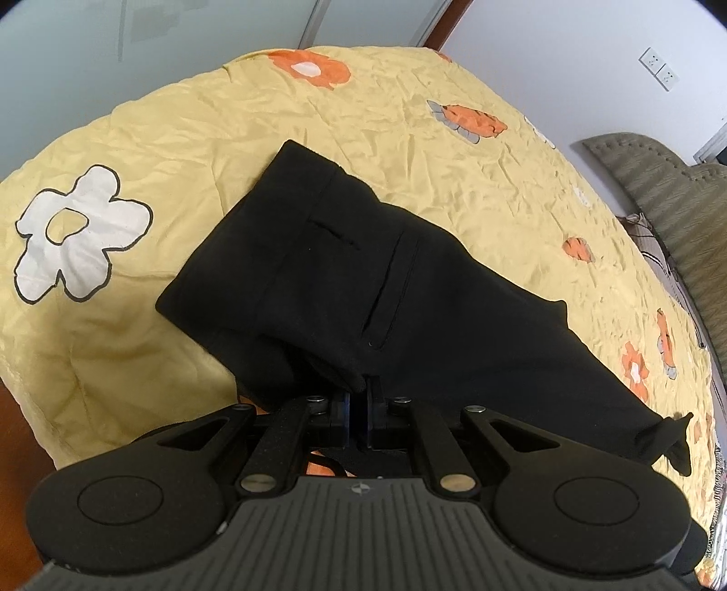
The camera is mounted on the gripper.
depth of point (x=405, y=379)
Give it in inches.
Approx. 7.5 in

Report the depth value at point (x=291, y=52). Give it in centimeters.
Approx. 31.7 cm

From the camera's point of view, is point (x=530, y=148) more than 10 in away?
Yep

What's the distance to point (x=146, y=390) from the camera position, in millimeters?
Approx. 144 mm

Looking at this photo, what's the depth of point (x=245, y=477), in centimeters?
Approx. 6.1 cm

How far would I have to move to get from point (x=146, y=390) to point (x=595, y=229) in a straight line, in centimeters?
Approx. 68.5 cm

